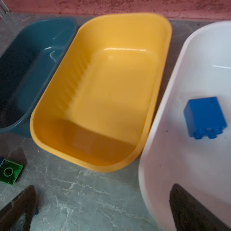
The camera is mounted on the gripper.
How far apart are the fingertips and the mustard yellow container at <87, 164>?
Around 5.6 centimetres to the mustard yellow container at <87, 164>.
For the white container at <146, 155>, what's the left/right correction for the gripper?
It's 4.7 centimetres to the right.
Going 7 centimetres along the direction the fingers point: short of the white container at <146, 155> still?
No.
